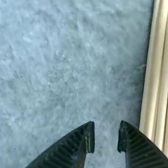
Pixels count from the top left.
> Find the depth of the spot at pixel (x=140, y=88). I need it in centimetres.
14.2 centimeters
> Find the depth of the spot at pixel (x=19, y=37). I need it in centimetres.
14.1 centimeters
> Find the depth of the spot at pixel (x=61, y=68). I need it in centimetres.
14.3 centimeters
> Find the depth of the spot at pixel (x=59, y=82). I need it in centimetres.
14.4 centimeters
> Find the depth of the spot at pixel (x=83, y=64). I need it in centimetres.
14.2 centimeters
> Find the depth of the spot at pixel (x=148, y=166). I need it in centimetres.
8.4 centimeters
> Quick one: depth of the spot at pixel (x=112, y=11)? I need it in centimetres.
13.7 centimeters
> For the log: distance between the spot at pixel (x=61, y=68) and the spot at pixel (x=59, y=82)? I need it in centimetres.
1.0 centimeters
